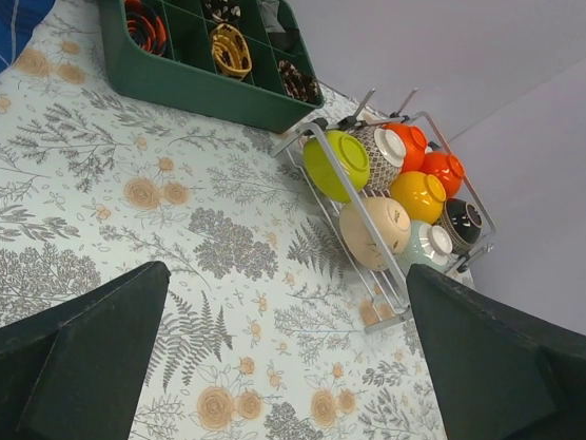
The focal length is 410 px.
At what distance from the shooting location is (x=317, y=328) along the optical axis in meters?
0.538

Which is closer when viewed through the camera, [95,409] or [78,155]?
[95,409]

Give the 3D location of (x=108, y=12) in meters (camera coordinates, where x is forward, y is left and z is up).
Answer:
(0.478, 0.216, 0.242)

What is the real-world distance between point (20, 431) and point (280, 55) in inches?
25.52

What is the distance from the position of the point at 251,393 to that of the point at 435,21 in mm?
720

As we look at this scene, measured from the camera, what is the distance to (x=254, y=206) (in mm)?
558

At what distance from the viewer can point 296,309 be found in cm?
52.9

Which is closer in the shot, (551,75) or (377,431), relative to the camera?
(377,431)

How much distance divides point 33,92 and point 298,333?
399 mm

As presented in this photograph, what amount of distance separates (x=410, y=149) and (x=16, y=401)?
29.17 inches

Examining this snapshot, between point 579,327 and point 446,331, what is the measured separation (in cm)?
83.0

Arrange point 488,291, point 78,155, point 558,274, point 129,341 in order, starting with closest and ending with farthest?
point 129,341
point 78,155
point 558,274
point 488,291

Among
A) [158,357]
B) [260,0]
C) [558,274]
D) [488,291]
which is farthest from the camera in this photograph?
[488,291]

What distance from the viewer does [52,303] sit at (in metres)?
0.351

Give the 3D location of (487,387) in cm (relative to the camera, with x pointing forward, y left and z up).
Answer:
(9.1, -4.3, -3.7)

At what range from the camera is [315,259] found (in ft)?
1.942

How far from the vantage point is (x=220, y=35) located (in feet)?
1.809

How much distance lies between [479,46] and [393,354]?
63.2cm

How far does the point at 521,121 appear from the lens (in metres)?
0.948

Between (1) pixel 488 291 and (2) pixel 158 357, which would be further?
(1) pixel 488 291

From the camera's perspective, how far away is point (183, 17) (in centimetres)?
53.5

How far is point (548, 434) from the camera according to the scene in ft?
0.232

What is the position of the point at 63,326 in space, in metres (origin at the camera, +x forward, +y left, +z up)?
(0.085, 0.048, -0.022)
